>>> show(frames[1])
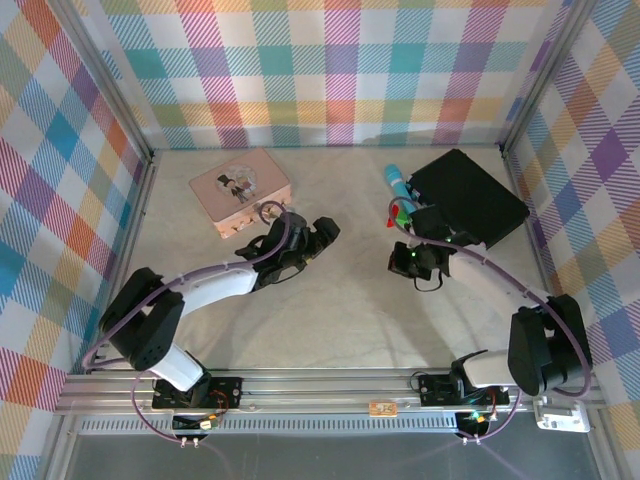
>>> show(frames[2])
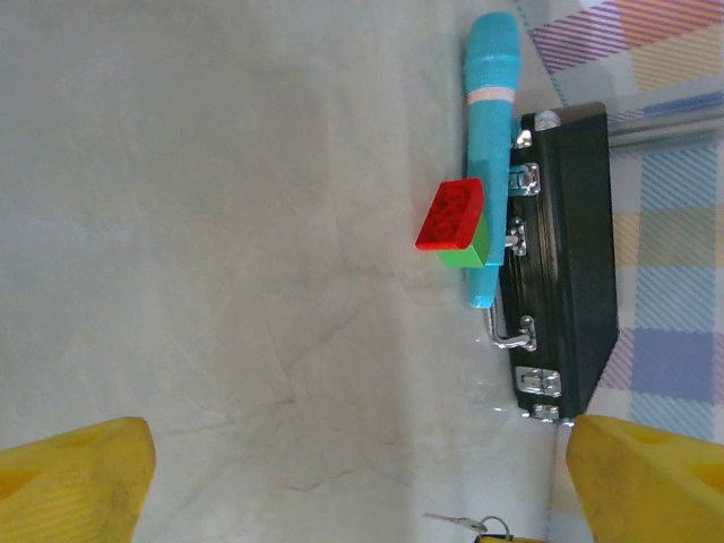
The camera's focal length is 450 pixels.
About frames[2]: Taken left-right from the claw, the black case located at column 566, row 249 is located 7.3 inches right.
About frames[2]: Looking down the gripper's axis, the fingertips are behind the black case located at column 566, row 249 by 11.4 inches.
